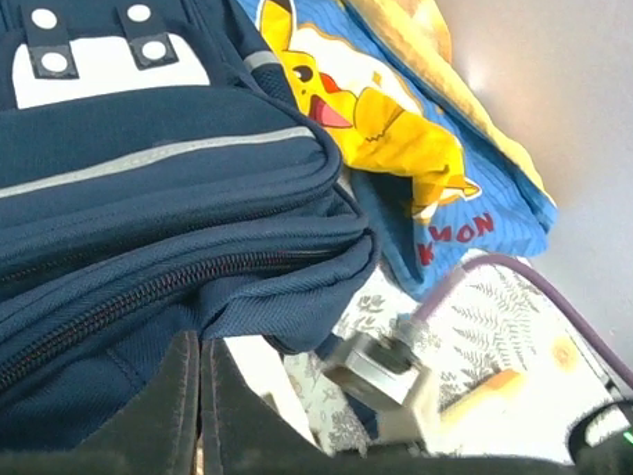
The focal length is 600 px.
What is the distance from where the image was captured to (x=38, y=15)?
1.067 ft

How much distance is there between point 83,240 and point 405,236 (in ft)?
1.206

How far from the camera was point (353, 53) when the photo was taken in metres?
0.561

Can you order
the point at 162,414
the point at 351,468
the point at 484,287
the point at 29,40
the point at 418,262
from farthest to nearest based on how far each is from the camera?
the point at 484,287, the point at 418,262, the point at 29,40, the point at 162,414, the point at 351,468

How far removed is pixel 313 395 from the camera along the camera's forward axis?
459 millimetres

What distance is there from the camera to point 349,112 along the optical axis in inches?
20.78

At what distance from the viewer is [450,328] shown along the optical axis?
1.839 ft

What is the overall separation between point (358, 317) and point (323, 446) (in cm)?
11.0

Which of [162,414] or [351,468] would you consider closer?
[351,468]

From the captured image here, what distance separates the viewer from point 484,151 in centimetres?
62.6

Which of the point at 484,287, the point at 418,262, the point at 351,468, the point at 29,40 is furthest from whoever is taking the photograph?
the point at 484,287

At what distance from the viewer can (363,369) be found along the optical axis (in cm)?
31.8

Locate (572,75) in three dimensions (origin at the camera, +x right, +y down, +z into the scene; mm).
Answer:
(233, -150, 609)

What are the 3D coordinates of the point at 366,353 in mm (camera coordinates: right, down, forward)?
(25, 62, 321)

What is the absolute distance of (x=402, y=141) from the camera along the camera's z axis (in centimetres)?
50.7

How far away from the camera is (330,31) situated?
562 mm

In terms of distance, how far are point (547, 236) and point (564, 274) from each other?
4.9 centimetres

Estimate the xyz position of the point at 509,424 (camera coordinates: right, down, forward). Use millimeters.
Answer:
(170, 169, 561)

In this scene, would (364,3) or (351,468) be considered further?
(364,3)

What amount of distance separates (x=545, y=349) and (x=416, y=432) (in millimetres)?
353

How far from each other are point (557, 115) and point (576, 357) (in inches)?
9.53

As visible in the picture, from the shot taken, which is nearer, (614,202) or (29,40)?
(29,40)

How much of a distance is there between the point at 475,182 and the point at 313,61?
185 millimetres
